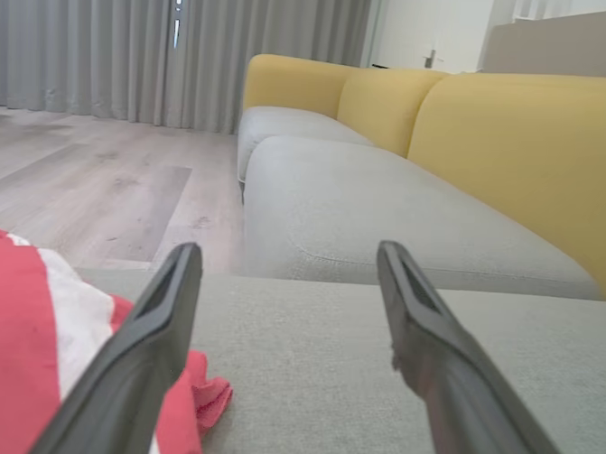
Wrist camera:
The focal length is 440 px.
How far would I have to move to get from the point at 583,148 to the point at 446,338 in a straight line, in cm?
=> About 97.3 cm.
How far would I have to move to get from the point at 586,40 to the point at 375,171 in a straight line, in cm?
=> About 78.8 cm.
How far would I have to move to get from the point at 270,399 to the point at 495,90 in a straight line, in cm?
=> About 120.6 cm.
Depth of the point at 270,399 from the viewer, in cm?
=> About 28.1 cm.
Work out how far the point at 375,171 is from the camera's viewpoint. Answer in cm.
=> About 113.1 cm.
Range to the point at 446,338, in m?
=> About 0.077 m.
